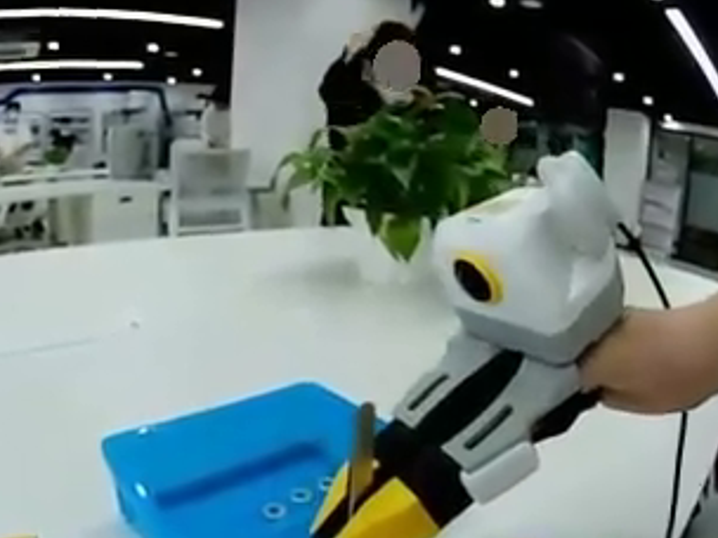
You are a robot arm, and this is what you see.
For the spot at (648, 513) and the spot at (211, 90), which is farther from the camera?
the spot at (211, 90)

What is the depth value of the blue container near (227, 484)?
approximately 30.3 centimeters

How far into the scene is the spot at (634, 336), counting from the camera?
approximately 20.8 centimeters

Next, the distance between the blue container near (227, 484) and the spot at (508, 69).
approximately 510.1 centimeters

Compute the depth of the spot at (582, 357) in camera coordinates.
approximately 20.5 centimeters

